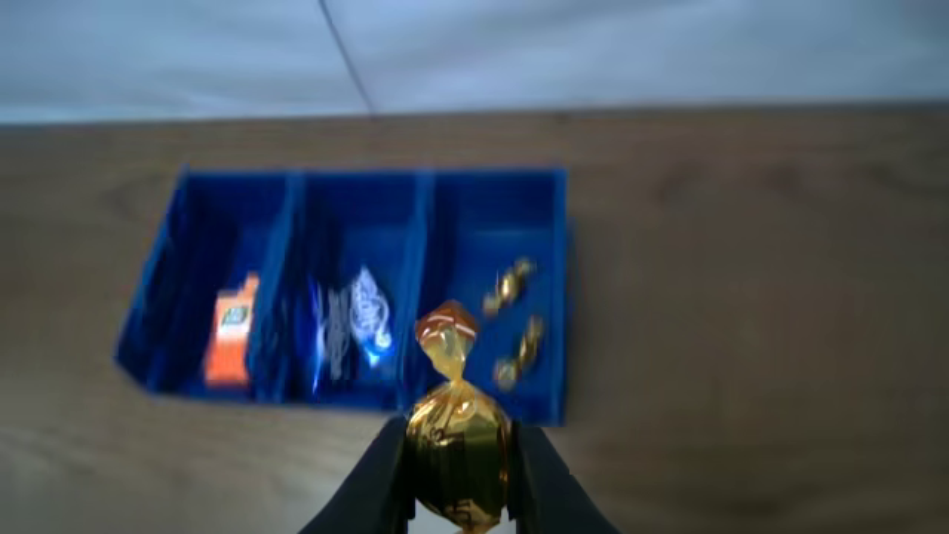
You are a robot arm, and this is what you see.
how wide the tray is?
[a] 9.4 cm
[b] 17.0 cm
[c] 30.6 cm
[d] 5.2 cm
[b]

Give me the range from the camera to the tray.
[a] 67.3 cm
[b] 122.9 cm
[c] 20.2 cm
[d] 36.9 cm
[d]

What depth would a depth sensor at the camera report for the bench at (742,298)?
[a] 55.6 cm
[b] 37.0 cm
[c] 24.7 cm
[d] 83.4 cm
[b]

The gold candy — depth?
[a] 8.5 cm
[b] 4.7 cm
[a]

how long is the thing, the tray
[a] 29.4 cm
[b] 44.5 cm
[a]

